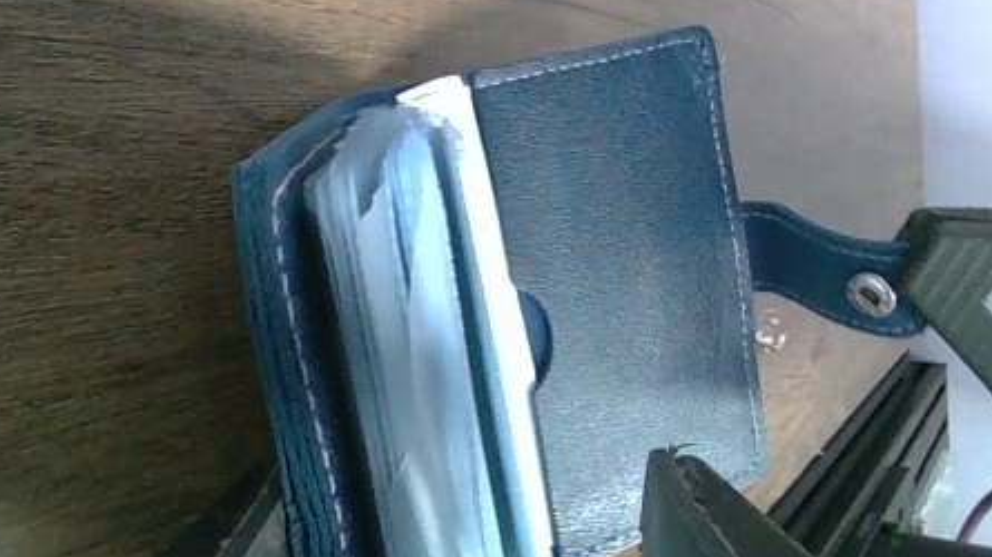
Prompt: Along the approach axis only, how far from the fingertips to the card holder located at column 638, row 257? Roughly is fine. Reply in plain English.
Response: The fingertips would come level with the card holder located at column 638, row 257 after a forward move of 3 in.

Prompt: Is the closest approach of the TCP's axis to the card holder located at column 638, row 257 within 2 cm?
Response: No

